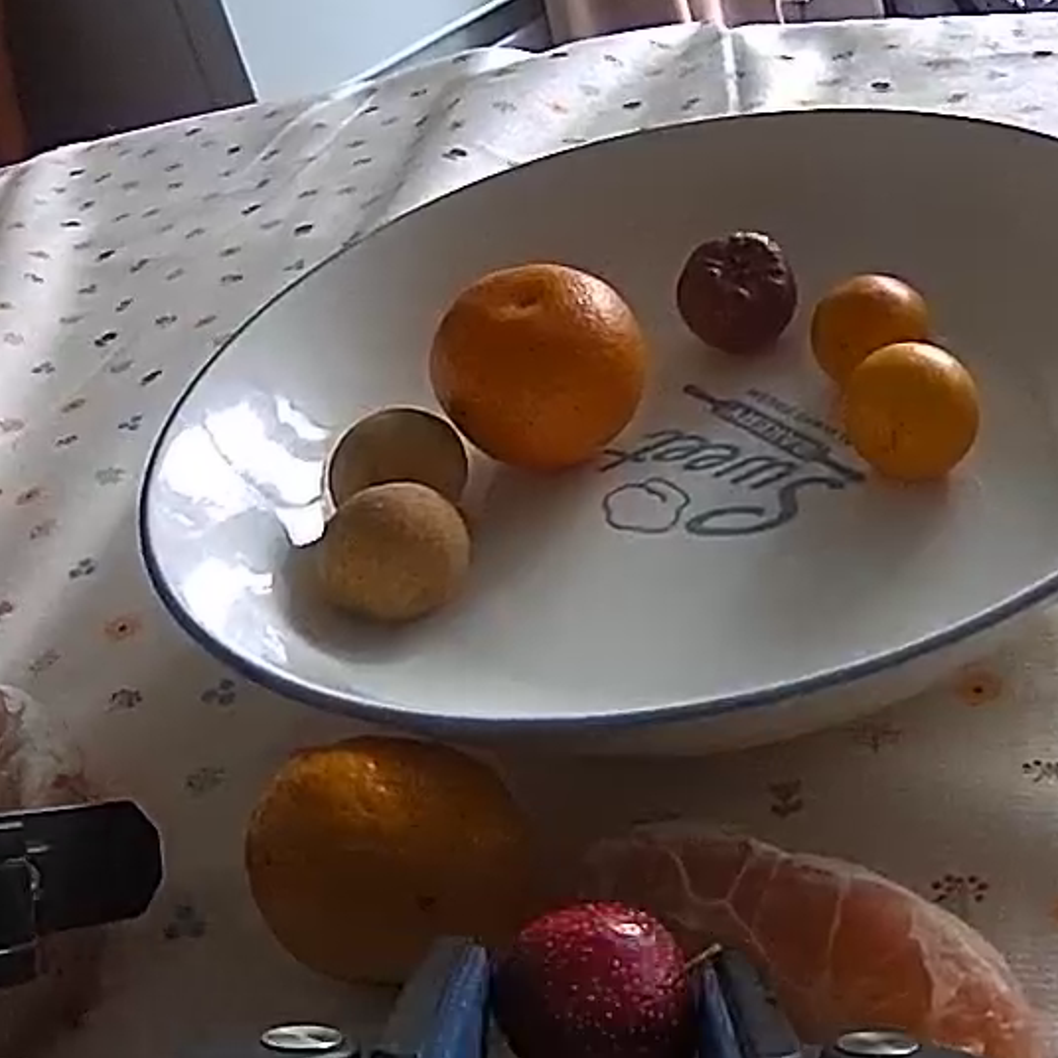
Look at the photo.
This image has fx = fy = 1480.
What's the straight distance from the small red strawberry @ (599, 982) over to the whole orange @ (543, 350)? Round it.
18 cm.
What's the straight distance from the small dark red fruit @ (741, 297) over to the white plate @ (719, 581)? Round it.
8 cm.
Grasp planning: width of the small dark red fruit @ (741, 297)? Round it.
3 cm.
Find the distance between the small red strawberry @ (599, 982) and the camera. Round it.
13 cm.
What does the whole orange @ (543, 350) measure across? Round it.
4 cm.
